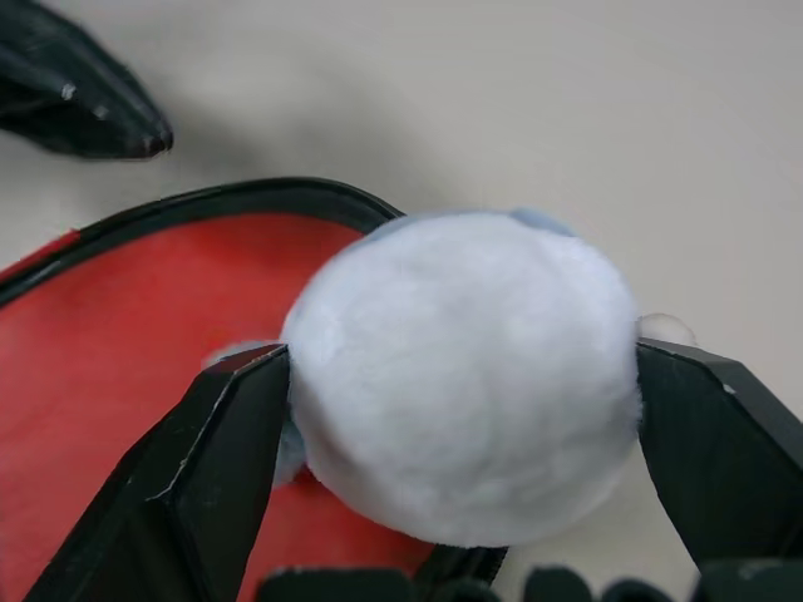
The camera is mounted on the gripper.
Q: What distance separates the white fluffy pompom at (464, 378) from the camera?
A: about 3.2 in
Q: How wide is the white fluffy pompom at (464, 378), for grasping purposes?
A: about 2.4 in
